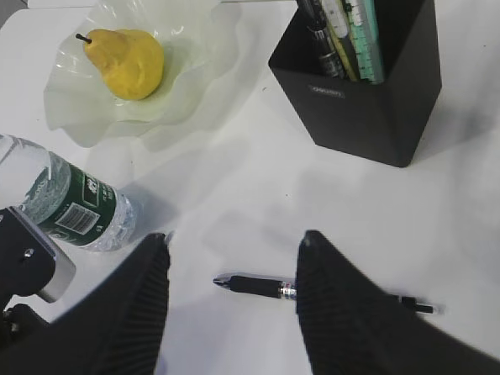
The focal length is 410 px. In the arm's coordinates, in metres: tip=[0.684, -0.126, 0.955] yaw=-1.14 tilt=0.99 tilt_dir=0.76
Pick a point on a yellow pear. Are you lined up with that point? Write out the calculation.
Yellow pear: at (125, 60)
Going straight down, the gripper lands at: (348, 313)
Offset right in the image ≈ -0.174 m
Offset up in the image ≈ 0.244 m
Image right, in the arm's axes = (cos(yaw), sin(yaw)) = (cos(-1.14), sin(-1.14)) = (0.418, -0.909)
Image up, in the arm's axes = (-sin(yaw), cos(yaw)) = (0.909, 0.418)
Move = offset right × image right + offset up × image up = -0.174 × (0.418, -0.909) + 0.244 × (0.909, 0.418) = (0.149, 0.260) m
Target = tip + move = (0.684, -0.126) + (0.149, 0.260) = (0.833, 0.134) m
Distance to move = √(0.149² + 0.260²) = 0.300 m
Lined up (within 0.02 m)? 0.300 ≥ 0.02, so no
